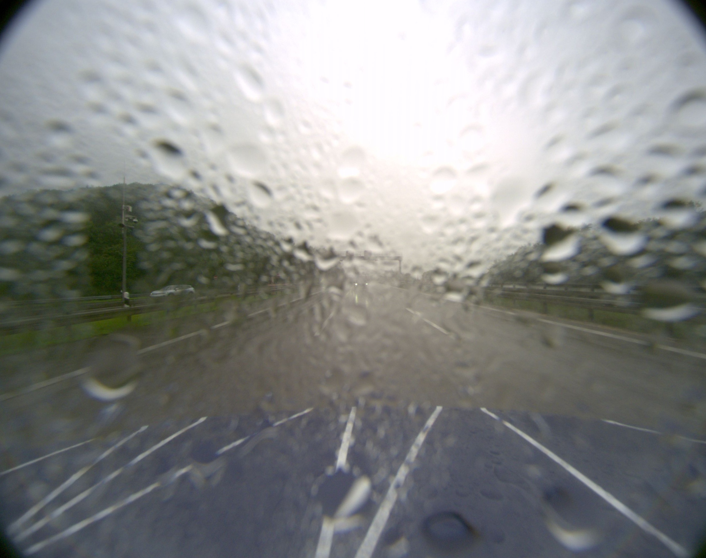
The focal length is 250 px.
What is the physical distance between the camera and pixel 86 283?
5309cm

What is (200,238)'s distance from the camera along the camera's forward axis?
78.9 m

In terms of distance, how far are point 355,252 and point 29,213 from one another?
259ft

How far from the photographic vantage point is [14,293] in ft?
145

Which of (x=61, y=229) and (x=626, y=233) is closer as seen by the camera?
(x=626, y=233)

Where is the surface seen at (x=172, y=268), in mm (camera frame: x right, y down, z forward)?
(-52728, -2926, 73887)

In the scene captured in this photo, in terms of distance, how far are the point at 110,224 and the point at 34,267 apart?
107 ft

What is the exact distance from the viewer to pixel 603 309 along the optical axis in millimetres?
7283

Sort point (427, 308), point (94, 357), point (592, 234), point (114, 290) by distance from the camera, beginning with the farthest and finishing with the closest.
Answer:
point (114, 290) → point (592, 234) → point (427, 308) → point (94, 357)

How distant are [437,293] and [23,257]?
9054 cm

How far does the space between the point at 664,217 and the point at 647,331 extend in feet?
159

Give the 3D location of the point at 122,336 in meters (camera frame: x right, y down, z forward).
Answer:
(-7.69, 1.92, 8.43)

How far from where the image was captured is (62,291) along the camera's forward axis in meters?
50.0

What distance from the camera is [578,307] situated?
813 cm

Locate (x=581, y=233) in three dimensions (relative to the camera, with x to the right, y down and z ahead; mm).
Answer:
(46270, -9194, 50493)

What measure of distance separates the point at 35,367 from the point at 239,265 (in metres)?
55.0

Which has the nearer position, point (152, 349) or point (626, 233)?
point (152, 349)

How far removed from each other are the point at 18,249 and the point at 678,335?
99.9m

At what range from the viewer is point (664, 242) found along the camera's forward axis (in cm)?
3485

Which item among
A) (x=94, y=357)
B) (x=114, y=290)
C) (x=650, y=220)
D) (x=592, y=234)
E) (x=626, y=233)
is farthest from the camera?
(x=114, y=290)

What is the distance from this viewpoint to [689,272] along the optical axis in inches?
1295

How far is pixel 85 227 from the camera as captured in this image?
6823cm

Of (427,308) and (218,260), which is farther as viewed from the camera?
(218,260)
